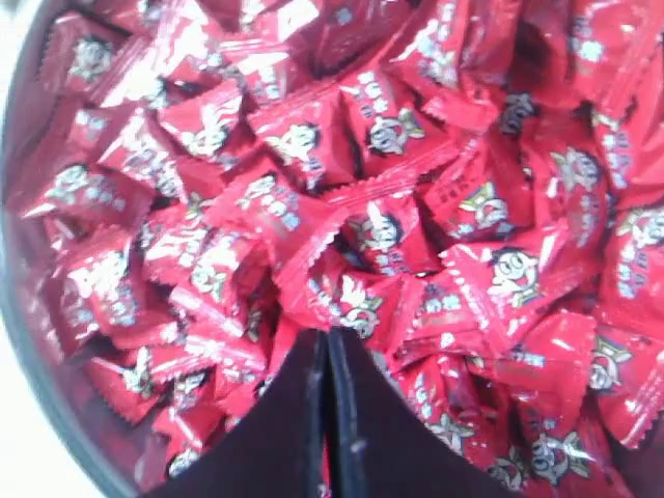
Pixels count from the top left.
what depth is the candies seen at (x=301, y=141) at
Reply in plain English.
Approximately 0.151m.

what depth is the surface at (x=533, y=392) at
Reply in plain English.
The depth is 0.141m.

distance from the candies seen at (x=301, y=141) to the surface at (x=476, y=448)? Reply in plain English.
~0.100m

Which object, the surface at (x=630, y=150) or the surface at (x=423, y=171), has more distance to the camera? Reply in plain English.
The surface at (x=423, y=171) is more distant.

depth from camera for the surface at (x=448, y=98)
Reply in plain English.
Close to 0.140m.

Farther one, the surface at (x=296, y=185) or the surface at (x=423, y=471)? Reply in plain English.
The surface at (x=296, y=185).

